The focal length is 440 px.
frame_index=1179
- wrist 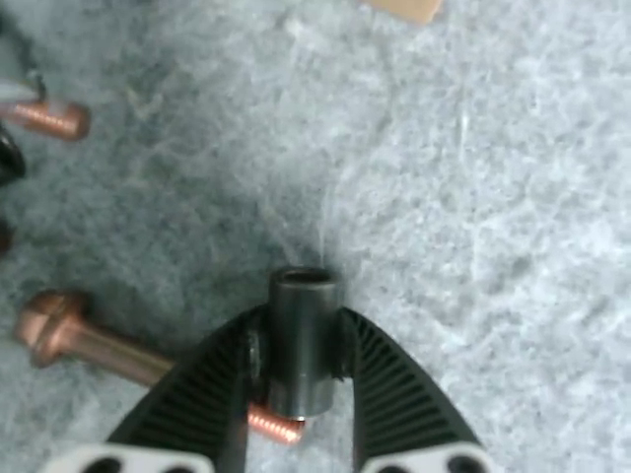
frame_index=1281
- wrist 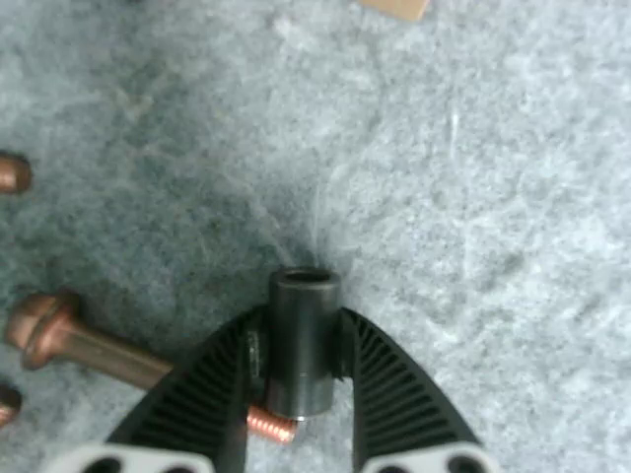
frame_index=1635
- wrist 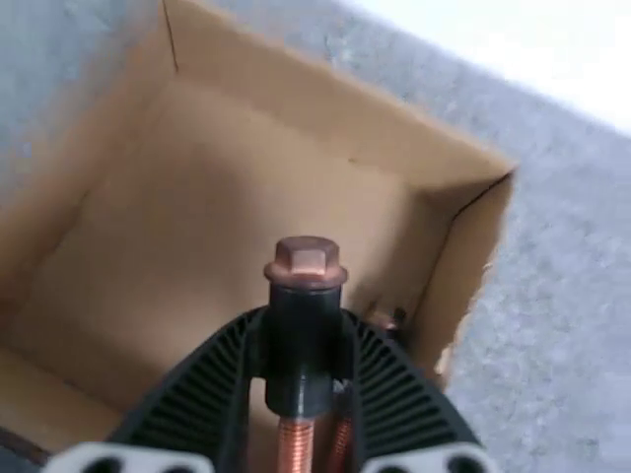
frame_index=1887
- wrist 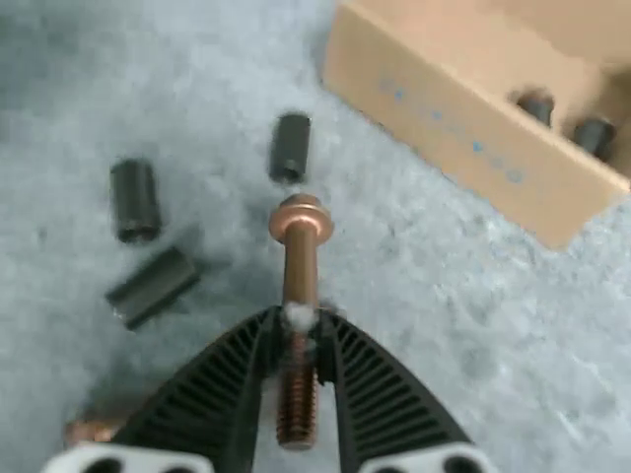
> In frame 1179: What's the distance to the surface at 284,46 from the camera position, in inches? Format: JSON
{"answer_in": 4.8}
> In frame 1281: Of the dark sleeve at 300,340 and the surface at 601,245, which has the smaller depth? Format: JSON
{"answer": "dark sleeve at 300,340"}
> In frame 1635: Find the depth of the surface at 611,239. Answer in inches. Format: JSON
{"answer_in": 8.8}
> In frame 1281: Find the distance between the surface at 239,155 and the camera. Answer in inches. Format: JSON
{"answer_in": 4.7}
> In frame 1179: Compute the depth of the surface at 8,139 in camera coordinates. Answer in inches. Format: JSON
{"answer_in": 4.6}
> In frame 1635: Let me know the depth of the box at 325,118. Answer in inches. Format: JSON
{"answer_in": 7.3}
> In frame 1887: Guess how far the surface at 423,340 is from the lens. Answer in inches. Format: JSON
{"answer_in": 7.4}
